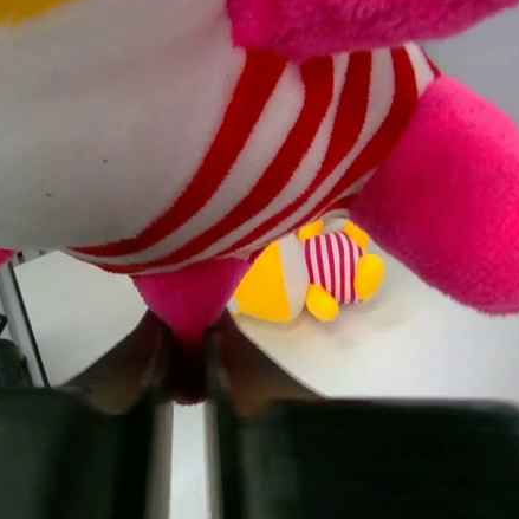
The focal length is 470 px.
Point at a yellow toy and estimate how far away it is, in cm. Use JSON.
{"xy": [313, 270], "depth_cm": 50.2}
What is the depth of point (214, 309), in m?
0.113
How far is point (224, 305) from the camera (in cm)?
11.6
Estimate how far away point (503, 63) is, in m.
0.658
